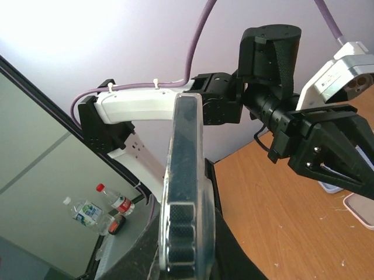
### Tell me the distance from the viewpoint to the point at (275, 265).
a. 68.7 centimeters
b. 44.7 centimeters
b

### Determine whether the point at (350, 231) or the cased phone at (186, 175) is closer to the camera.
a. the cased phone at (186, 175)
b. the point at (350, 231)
a

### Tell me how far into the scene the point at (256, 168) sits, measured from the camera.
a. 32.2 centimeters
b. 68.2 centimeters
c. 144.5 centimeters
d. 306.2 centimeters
b

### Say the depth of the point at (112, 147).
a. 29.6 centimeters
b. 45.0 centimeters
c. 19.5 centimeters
b

